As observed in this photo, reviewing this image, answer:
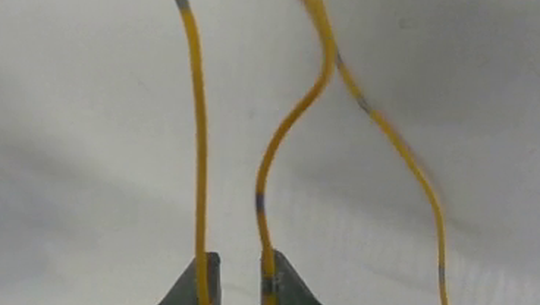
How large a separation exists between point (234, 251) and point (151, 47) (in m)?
0.068

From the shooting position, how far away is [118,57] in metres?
0.197

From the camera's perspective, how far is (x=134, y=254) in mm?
219

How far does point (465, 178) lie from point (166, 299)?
0.087 meters

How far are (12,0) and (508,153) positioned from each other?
16.2 centimetres

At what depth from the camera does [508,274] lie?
0.162m

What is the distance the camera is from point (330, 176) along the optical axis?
0.177 meters

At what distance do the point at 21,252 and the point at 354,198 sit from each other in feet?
0.467

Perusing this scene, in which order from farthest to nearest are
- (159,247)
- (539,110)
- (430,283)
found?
(159,247)
(430,283)
(539,110)

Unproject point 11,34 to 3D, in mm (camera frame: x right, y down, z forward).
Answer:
(-88, -40, 215)

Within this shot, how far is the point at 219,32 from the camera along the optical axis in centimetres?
18.0

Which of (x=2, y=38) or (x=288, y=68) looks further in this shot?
(x=2, y=38)

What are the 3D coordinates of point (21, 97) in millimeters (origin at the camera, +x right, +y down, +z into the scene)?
(-88, -19, 221)

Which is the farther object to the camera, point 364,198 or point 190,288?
point 364,198

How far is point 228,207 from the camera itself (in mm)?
195

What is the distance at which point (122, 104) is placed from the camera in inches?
7.95

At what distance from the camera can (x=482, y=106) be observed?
0.506ft

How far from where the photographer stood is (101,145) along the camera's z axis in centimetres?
21.1

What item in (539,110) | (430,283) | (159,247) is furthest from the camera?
(159,247)

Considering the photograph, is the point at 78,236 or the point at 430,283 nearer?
the point at 430,283

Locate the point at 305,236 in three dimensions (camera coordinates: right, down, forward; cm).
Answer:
(1.0, 2.5, 18.6)

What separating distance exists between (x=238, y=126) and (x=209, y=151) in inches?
0.54

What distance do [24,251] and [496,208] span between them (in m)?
0.177
